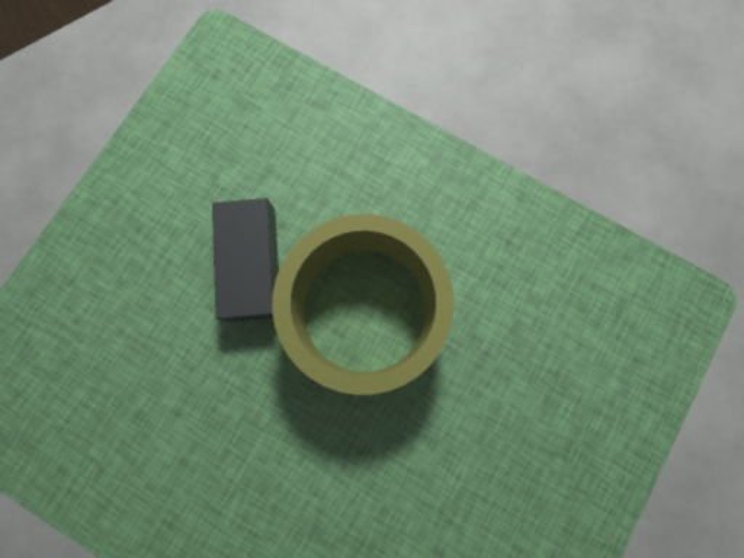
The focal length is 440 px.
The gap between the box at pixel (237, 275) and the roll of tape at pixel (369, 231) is 0.2 inches.
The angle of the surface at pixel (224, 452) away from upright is 90°.
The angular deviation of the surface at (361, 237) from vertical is 1°.
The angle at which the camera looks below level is 81°.
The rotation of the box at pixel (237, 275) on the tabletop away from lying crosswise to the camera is 85°.
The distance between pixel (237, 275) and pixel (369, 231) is 3.2 inches.
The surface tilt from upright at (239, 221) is 90°.
